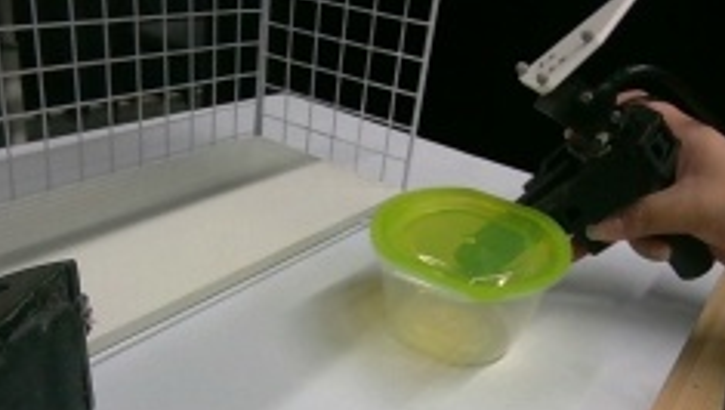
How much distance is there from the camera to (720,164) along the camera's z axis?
373mm

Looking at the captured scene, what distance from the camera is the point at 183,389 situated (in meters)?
0.304

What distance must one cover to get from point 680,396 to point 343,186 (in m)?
0.274

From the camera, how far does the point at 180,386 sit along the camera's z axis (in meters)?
0.306

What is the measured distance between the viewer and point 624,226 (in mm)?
388

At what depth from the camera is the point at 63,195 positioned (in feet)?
1.445

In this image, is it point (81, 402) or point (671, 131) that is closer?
point (81, 402)

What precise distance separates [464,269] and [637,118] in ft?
0.408

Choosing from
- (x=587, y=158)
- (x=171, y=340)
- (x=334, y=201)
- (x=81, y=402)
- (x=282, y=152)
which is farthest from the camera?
(x=282, y=152)

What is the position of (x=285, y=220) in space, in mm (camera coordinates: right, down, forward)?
(-52, 11, 454)

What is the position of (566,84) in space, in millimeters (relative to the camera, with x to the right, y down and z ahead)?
(110, -64, 372)

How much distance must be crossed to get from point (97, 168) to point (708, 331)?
45.9 cm

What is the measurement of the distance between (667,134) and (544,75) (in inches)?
2.93

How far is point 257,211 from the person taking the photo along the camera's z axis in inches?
18.15

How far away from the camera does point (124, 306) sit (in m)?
0.337

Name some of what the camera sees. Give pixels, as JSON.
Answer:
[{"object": "green-lidded container", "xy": [470, 269]}]

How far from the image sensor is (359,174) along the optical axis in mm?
552

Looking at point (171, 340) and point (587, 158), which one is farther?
point (587, 158)
